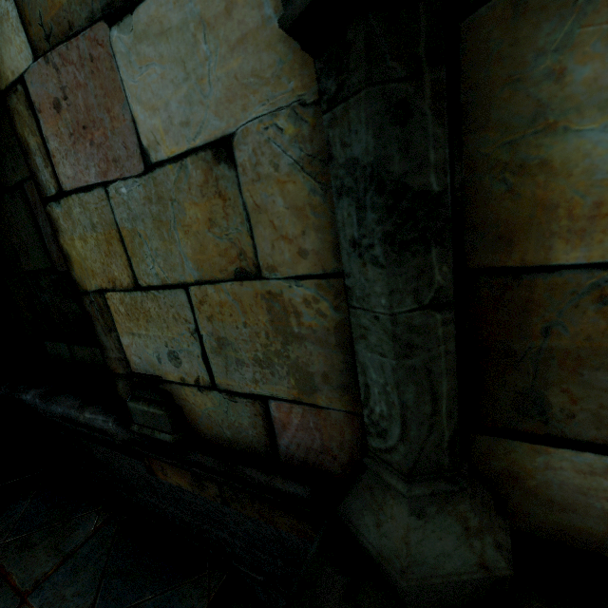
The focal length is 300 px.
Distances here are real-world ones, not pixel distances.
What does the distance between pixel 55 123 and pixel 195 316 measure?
803 mm

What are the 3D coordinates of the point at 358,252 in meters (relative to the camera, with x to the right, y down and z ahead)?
(0.10, -0.09, 0.54)

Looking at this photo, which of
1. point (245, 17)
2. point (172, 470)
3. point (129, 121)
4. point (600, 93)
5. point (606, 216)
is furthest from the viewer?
point (172, 470)

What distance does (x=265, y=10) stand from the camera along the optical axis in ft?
1.99

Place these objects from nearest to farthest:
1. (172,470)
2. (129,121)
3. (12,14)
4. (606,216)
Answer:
(606,216)
(129,121)
(12,14)
(172,470)

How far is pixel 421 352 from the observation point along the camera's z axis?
54 cm

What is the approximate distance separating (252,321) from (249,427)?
0.42 meters

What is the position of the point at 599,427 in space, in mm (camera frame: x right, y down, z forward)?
(557, 232, 572)

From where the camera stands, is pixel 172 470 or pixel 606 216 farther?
pixel 172 470

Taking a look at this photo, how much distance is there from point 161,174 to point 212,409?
82 centimetres

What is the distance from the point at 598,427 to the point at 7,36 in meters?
1.93

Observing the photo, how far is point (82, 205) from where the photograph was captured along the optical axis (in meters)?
1.10

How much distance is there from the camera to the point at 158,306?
1085 millimetres

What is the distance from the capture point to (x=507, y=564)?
58 cm

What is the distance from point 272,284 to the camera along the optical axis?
0.82m

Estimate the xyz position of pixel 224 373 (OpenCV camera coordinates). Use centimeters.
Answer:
(-27, 24, 104)

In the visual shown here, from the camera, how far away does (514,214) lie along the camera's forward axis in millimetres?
528

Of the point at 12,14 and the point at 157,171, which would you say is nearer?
the point at 157,171

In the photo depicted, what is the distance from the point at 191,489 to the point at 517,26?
1.82 m

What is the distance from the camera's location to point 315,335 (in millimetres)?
808

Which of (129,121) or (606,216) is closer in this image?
(606,216)

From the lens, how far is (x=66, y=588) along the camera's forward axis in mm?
1583

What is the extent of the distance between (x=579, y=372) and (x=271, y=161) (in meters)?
0.76
